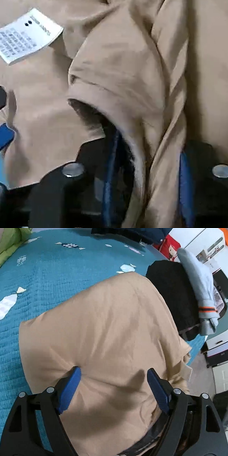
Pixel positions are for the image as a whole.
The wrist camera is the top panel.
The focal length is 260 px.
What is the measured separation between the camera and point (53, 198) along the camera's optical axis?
72 millimetres

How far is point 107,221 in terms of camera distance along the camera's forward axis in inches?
2.89

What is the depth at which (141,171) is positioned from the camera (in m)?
0.099

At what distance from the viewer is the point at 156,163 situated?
0.329 ft

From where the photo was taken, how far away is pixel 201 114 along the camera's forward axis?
0.395 feet

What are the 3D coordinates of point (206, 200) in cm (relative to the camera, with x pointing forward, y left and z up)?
(7.3, -2.6, -2.7)

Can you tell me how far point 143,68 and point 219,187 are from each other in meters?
0.057

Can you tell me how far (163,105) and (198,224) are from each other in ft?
0.166

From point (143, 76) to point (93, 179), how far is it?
48 millimetres

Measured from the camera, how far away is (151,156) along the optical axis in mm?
103

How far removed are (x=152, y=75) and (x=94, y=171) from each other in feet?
0.152

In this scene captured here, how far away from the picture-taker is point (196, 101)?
0.399 ft

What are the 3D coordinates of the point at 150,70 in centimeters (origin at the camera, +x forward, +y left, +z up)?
(10.8, -1.5, 1.8)

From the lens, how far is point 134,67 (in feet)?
0.353

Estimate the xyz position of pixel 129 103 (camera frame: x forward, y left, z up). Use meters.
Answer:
(0.103, -0.006, 0.004)

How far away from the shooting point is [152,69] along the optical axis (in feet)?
0.353
